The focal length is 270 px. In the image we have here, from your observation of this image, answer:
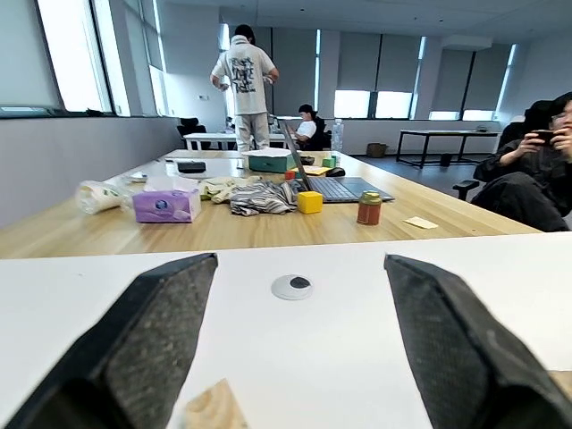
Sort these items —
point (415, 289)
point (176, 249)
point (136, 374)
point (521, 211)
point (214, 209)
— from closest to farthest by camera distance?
point (136, 374)
point (415, 289)
point (176, 249)
point (214, 209)
point (521, 211)

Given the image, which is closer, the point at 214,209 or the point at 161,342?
the point at 161,342

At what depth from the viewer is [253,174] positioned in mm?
1035

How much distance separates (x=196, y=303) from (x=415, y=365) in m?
0.067

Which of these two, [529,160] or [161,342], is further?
[529,160]

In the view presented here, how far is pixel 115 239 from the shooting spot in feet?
1.613

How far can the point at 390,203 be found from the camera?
73.4cm

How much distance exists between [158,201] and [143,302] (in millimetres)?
578

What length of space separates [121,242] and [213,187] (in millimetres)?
339

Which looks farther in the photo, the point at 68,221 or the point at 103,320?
the point at 68,221

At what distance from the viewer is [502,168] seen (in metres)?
1.260

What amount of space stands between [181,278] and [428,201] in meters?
0.802

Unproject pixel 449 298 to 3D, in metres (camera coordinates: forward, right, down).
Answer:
(0.063, 0.036, 0.015)

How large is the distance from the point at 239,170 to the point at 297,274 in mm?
803

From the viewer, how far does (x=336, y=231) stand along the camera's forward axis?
1.823 feet

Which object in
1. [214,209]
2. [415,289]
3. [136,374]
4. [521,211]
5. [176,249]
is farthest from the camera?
[521,211]

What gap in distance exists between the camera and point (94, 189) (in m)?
0.636

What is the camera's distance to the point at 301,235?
1.746 feet

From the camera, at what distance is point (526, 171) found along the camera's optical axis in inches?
46.74

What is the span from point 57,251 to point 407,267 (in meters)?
0.557

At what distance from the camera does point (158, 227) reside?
0.549 meters

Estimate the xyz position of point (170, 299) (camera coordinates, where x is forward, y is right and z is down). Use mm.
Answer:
(68, -31, 16)

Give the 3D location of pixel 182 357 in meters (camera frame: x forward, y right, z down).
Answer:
(0.074, -0.031, 0.033)
